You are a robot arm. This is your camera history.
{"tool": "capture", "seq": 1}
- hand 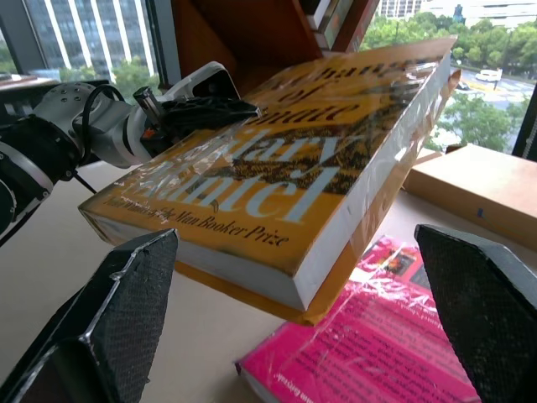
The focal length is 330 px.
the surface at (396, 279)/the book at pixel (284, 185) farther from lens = the surface at (396, 279)
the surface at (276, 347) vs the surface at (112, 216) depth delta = 5.3 cm
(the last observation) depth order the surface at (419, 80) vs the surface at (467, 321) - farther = the surface at (419, 80)
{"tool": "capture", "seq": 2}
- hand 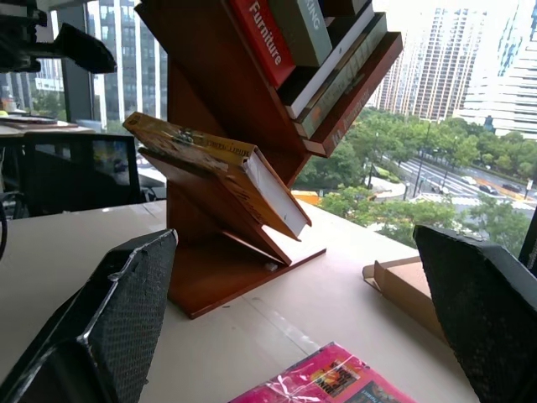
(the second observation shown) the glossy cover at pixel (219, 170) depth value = 32.3 cm
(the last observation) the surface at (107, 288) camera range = 6.5 cm
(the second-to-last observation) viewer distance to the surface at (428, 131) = 20.4 cm
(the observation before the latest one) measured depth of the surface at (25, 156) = 27.3 cm
